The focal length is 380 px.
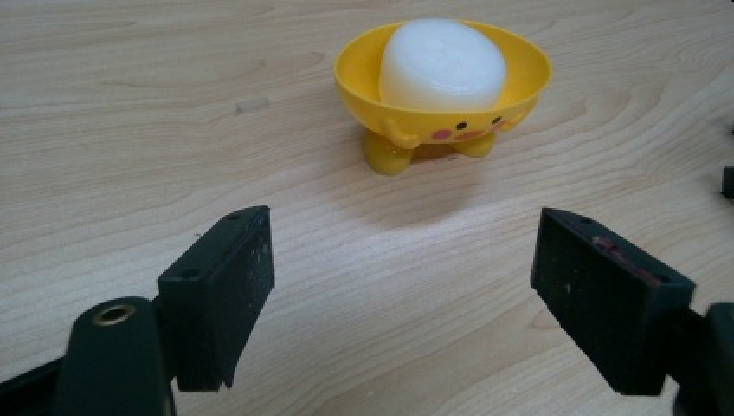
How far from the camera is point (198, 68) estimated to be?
246 millimetres

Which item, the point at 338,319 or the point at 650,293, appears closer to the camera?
the point at 650,293

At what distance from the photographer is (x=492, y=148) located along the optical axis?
25.0 cm

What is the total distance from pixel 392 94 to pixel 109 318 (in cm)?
16.0

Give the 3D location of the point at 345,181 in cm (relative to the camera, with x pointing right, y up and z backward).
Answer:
(-1.3, 1.6, -21.7)

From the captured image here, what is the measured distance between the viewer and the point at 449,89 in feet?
0.59

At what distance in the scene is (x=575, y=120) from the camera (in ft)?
0.92

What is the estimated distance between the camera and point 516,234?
0.709 feet

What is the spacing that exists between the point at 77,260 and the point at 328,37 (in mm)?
218

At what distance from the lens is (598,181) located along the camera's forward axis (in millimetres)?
249

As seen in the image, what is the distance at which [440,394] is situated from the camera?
6.50 inches

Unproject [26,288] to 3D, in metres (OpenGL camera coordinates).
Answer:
(-0.147, -0.034, -0.161)

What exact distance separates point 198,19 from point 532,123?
0.25 meters

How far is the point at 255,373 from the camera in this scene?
0.16m

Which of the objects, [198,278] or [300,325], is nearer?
[198,278]

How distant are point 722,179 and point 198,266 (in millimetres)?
354

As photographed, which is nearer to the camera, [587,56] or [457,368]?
[457,368]

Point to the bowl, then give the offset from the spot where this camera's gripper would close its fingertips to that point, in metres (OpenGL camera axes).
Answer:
(404,122), offset (0.008, 0.049, -0.067)
